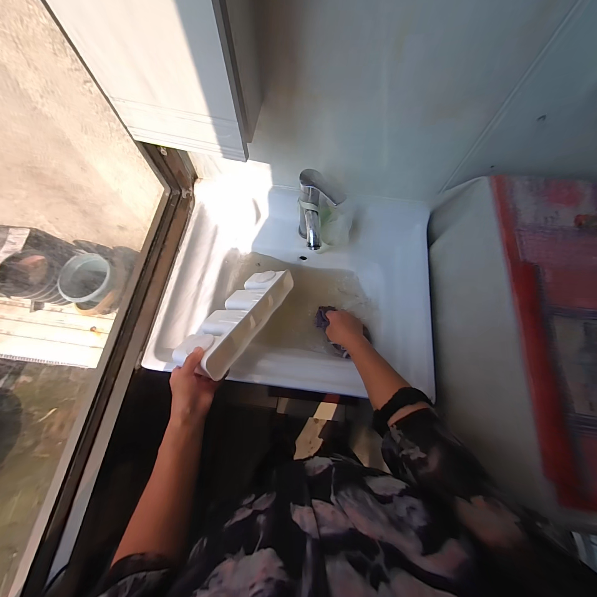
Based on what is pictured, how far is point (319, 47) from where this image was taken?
38.6 centimetres

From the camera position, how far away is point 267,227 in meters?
0.68

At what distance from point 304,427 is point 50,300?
128.4cm

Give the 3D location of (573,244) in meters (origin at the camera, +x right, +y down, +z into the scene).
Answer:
(0.468, -0.093, 0.427)

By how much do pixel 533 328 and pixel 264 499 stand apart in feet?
1.44

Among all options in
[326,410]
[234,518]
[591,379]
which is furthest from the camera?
[326,410]

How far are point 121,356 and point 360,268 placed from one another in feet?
1.90

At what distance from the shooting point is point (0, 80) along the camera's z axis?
496mm

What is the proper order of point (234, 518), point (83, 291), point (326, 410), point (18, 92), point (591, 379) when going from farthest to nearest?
1. point (326, 410)
2. point (83, 291)
3. point (18, 92)
4. point (591, 379)
5. point (234, 518)

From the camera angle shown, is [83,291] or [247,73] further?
[83,291]

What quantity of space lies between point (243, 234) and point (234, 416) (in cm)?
88.5

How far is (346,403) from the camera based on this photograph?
1.13m

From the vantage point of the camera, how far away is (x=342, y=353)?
0.58 metres

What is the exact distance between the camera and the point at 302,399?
1146 millimetres

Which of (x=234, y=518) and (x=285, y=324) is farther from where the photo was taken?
(x=285, y=324)

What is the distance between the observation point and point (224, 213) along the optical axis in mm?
679

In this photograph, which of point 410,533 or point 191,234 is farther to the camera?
point 191,234

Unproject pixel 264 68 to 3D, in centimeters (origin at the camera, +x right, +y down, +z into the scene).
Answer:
(-5.8, -38.4, 41.9)

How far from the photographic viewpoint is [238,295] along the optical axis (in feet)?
1.91

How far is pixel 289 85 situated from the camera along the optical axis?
1.438 feet

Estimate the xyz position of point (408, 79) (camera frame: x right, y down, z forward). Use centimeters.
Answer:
(17.6, -35.1, 40.1)

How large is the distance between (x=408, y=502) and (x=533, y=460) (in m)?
0.22

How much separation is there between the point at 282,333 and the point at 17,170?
0.93 m
